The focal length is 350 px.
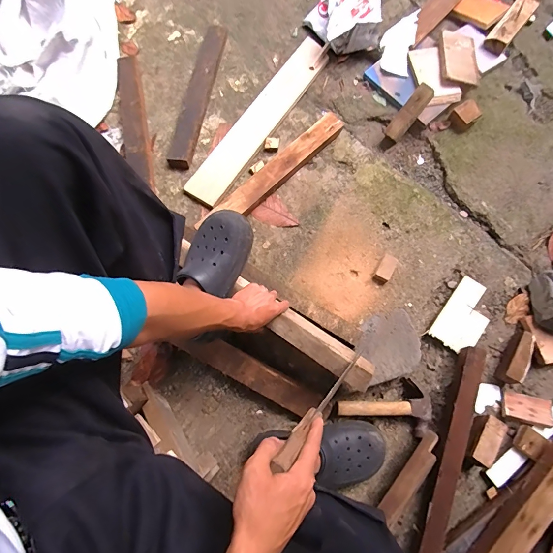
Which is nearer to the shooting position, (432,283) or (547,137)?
(432,283)

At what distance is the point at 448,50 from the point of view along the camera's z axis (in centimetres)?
102.6

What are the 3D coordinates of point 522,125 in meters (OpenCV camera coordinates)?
(0.717, -0.440, 1.023)

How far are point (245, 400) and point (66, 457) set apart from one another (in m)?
0.504

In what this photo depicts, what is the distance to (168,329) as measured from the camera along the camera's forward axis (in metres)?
0.415

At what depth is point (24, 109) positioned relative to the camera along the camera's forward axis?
0.940ft

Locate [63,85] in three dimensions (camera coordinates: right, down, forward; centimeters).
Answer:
(-62.9, -56.2, 103.4)

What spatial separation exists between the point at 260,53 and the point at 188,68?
23.2 cm

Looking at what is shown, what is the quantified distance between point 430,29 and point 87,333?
1.269m

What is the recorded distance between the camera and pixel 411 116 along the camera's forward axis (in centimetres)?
96.3

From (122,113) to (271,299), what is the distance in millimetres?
766

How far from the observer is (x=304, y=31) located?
1.143 metres

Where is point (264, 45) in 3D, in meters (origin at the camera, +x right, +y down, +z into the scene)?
(-0.038, -0.737, 1.116)

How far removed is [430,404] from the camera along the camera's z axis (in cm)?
78.6

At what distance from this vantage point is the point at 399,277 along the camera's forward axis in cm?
87.7

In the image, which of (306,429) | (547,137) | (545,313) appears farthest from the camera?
(547,137)

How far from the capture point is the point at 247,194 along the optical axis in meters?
0.904

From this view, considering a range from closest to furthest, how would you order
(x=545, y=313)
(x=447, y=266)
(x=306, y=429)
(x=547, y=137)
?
1. (x=306, y=429)
2. (x=545, y=313)
3. (x=447, y=266)
4. (x=547, y=137)

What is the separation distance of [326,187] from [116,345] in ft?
2.467

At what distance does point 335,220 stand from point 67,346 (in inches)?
29.37

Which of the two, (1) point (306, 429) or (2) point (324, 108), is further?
(2) point (324, 108)

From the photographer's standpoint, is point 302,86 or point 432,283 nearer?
point 432,283

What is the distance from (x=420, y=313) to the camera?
0.852 meters
